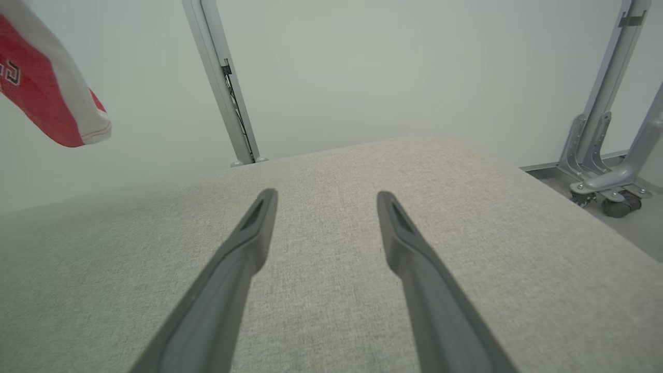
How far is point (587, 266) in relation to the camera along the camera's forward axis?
18.9 cm

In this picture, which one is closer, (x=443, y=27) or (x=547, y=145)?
(x=443, y=27)

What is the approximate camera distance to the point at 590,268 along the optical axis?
187 mm

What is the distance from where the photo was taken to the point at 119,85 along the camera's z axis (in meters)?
0.570

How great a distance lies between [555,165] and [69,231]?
1187 mm

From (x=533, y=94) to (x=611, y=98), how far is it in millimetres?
206

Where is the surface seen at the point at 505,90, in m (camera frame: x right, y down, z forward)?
(0.479, -0.259, 0.678)

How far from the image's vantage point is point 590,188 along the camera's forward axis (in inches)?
24.52

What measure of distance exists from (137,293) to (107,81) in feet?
1.964

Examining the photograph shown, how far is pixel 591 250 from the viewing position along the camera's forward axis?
201mm

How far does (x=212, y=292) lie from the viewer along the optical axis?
0.204 feet

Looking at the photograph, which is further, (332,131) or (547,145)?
(547,145)

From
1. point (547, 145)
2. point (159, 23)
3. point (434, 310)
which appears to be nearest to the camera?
point (434, 310)

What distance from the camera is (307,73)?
1.993 feet

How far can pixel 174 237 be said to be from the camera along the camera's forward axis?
0.875 feet

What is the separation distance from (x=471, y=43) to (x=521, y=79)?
19.2cm

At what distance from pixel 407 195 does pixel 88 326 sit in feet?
1.025

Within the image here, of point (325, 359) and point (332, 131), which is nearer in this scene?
point (325, 359)

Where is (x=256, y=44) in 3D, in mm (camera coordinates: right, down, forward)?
(-168, -315, 563)

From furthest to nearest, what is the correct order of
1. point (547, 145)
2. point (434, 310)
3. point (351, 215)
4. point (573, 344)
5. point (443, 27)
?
point (547, 145) → point (443, 27) → point (351, 215) → point (573, 344) → point (434, 310)

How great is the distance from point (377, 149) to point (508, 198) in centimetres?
19.4

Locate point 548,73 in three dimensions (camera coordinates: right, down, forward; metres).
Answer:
(0.596, -0.303, 0.664)

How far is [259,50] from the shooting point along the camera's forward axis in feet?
1.868
